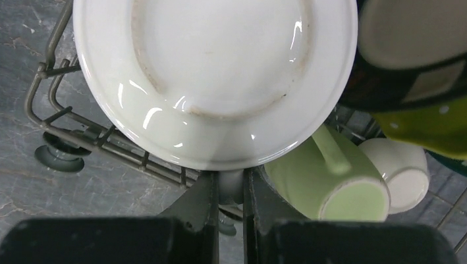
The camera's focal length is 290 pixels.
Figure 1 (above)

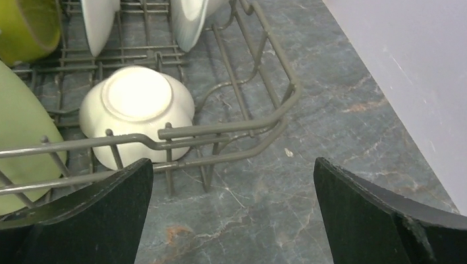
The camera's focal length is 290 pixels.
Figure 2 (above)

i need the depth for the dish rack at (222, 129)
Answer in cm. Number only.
15.9
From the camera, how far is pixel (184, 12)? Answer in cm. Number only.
29.6
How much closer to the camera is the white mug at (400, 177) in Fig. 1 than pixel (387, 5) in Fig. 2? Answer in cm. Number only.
11.0
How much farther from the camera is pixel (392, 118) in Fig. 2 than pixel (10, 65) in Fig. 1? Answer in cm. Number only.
8.6
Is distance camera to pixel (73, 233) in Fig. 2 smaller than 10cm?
Yes.
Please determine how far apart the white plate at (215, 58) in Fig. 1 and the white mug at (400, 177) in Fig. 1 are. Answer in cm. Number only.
25.4
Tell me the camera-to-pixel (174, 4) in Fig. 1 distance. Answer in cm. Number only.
9.9
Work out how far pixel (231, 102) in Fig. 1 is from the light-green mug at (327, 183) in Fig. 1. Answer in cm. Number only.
11.8
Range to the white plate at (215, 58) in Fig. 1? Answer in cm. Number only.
10.6
